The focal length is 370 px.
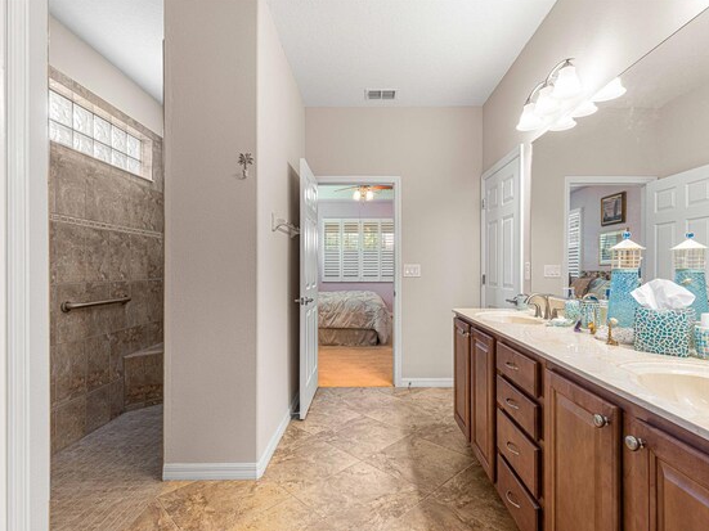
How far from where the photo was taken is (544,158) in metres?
2.28

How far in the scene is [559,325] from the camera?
6.09 feet

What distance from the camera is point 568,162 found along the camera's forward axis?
202 centimetres

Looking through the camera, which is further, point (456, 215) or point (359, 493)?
point (456, 215)

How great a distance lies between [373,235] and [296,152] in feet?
14.4

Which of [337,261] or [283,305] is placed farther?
[337,261]

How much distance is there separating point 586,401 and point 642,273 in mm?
799

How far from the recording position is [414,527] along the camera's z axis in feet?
5.43

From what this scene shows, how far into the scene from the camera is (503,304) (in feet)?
9.80

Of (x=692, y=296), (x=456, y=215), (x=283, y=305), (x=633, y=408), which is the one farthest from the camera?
(x=456, y=215)

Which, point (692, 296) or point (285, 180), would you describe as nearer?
point (692, 296)

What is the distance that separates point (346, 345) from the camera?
5.25 m

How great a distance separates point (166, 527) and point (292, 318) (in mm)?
1538

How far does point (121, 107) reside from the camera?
309cm

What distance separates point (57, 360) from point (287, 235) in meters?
1.65

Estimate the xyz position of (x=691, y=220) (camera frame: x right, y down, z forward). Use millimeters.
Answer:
(1211, -162, 1263)

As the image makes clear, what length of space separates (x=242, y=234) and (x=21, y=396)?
1600mm

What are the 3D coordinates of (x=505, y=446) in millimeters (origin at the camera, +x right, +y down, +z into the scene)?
(683, 821, 1623)

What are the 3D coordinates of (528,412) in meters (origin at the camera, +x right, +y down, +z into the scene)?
(0.67, 0.57, 1.38)

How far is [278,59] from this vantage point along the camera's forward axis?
8.47 ft

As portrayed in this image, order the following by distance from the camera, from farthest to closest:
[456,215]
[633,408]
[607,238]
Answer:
[456,215] > [607,238] > [633,408]

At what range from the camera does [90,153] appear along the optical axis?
9.28 ft

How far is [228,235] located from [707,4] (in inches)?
88.3
